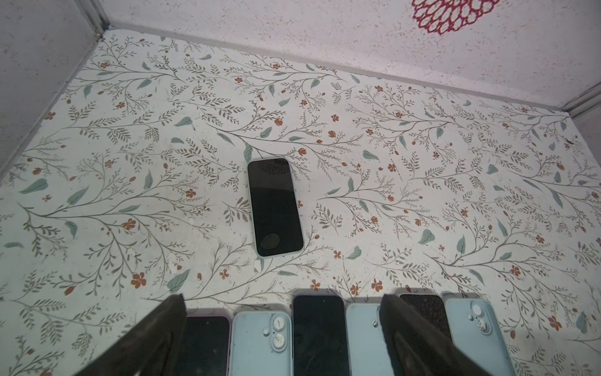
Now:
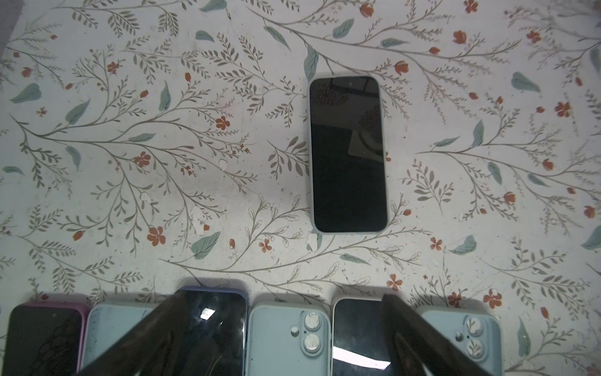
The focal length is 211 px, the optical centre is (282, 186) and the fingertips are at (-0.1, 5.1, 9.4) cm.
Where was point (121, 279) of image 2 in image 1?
[106, 321]
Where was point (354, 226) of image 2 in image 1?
[283, 249]
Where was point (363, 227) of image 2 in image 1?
[289, 249]
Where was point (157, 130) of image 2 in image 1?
[142, 202]
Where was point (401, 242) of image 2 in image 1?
[315, 256]
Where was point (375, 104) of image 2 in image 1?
[288, 173]
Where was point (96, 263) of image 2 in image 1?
[84, 311]
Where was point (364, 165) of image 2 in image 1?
[286, 210]
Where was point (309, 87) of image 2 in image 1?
[247, 166]
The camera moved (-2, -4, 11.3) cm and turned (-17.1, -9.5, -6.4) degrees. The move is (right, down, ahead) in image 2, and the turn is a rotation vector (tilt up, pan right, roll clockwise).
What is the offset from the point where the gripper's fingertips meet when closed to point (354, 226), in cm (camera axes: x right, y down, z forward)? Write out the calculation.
In image 1: (283, 249)
Lens distortion: small
Without the rotation = (283, 249) rotated by (17.1, 9.5, 6.4) degrees = (314, 186)
Disparity in x = 314 - 354 = -40 px
Pixels from centre = 314 - 282 = 32 px
Depth = (focal length * move right - pixels from centre * move ahead) / disparity = (211 * (-2) - 32 * 11.3) / (-40) = (-422 - 361.6) / (-40) = -783.6 / (-40) = 19.6 cm
Right of the camera ≈ 6.7 cm
Down from the camera ≈ 3.5 cm
From the fingertips = (right, down, depth) - fingertips = (6.7, 3.5, 19.6) - (-0.1, 5.1, 9.4) = (6.8, -1.6, 10.2) cm
Would the fingertips close on that exact spot? no
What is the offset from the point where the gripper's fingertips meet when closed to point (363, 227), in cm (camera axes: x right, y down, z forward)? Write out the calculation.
In image 1: (289, 249)
Lens distortion: small
Without the rotation = (289, 249) rotated by (17.1, 9.5, 6.4) degrees = (320, 187)
Disparity in x = 320 - 363 = -43 px
Pixels from centre = 320 - 282 = 38 px
Depth = (focal length * move right - pixels from centre * move ahead) / disparity = (211 * (-2) - 38 * 11.3) / (-43) = (-422 - 429.4) / (-43) = -851.4 / (-43) = 19.8 cm
Right of the camera ≈ 7.6 cm
Down from the camera ≈ 3.6 cm
From the fingertips = (right, down, depth) - fingertips = (7.6, 3.6, 19.8) - (-0.1, 5.1, 9.4) = (7.7, -1.5, 10.4) cm
Would the fingertips close on that exact spot? no
